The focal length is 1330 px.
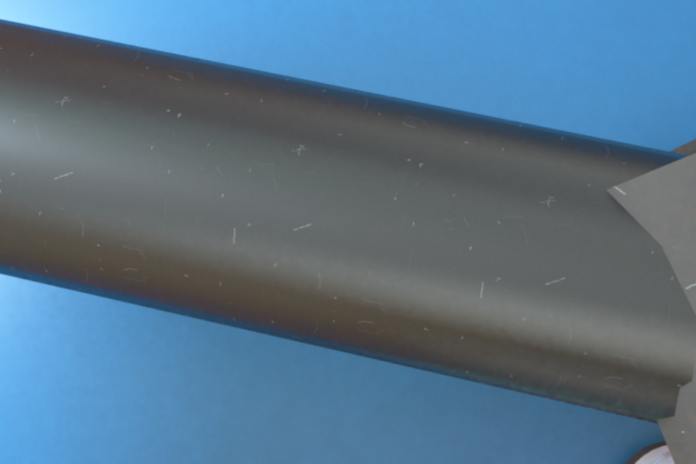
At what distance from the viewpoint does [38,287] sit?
0.62 m

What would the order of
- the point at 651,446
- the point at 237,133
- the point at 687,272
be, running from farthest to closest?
the point at 651,446 > the point at 237,133 > the point at 687,272

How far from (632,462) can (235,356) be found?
188mm

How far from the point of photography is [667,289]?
0.966 feet

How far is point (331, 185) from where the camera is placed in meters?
0.31

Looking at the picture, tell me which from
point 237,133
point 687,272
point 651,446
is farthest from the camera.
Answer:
point 651,446

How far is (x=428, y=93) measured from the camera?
2.052 feet

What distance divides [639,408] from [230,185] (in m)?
0.11

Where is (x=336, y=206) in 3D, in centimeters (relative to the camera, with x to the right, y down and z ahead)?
(-0.3, -0.6, 30.6)

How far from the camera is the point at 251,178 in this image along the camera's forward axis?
1.013ft

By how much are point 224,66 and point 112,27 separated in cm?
30.9

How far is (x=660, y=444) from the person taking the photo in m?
0.61

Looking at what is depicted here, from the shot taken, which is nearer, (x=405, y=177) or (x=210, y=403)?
(x=405, y=177)

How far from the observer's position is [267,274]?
1.023 ft

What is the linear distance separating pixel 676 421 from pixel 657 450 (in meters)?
0.30

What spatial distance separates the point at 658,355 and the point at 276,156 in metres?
0.10

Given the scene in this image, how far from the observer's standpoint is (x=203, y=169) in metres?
0.31

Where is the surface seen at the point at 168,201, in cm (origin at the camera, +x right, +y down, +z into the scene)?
(-4.2, -0.7, 31.1)

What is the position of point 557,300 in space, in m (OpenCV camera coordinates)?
(0.047, 0.015, 0.299)

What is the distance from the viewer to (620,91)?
624 mm

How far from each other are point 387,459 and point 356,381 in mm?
39

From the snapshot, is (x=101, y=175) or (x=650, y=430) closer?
(x=101, y=175)
